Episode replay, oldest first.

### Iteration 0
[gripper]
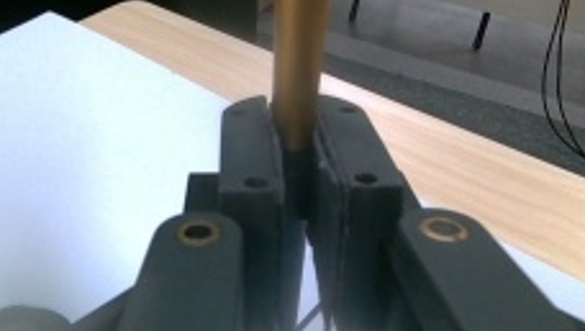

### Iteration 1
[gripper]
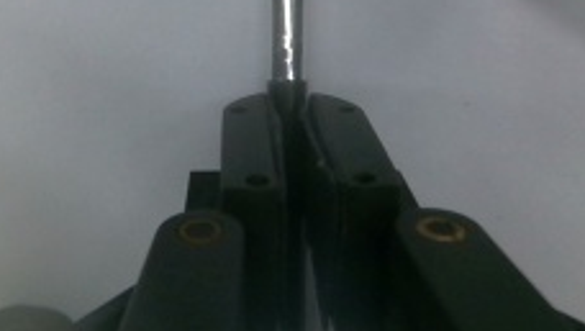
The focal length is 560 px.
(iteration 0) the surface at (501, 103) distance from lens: 156.8 centimeters
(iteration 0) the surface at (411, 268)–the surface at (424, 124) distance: 37.0 centimeters
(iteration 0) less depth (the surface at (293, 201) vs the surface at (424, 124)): The surface at (293, 201)
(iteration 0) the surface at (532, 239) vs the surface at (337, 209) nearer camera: The surface at (337, 209)
